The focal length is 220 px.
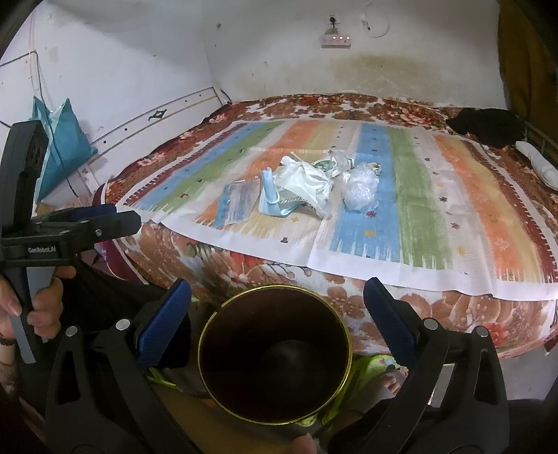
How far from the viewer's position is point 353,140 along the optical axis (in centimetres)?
71.2

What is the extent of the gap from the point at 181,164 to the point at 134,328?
83.4 centimetres

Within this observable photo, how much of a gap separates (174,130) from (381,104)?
4.115 ft

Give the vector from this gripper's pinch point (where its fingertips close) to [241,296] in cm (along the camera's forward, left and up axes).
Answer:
(23.8, 6.4, -9.9)

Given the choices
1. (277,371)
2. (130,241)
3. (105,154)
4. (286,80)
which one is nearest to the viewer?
(277,371)

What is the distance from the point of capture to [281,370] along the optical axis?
0.443 meters

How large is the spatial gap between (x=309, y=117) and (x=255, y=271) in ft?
3.085

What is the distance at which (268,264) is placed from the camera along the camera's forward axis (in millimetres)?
368

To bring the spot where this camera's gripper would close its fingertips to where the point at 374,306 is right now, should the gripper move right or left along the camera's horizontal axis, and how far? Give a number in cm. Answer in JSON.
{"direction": "right", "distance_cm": 5.0}

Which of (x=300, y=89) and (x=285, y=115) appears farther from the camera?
(x=300, y=89)

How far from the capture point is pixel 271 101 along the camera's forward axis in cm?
130.8

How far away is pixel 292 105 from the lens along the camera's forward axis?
1200mm

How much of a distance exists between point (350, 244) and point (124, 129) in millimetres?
1227

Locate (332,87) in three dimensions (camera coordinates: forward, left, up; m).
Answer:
(1.147, -0.358, 0.855)

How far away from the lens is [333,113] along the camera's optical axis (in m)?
1.028

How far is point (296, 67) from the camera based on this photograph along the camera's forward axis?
1.147 metres

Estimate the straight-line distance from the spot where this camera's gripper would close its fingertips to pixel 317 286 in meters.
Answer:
0.230

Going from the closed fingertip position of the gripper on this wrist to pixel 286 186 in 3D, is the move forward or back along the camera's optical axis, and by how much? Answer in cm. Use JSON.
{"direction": "forward", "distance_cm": 23.4}

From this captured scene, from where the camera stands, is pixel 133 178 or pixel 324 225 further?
pixel 133 178

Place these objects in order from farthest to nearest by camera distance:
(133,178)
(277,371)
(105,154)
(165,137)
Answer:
(165,137), (105,154), (133,178), (277,371)

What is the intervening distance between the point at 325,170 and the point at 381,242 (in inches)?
9.96

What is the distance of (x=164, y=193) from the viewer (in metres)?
0.601

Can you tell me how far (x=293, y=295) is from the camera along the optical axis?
0.367 metres

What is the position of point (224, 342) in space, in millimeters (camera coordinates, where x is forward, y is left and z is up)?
(365, 102, -239)

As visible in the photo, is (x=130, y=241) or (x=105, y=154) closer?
(x=130, y=241)

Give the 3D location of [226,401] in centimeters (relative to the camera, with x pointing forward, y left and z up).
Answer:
(24.4, 8.1, -28.6)

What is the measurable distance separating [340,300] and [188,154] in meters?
0.860
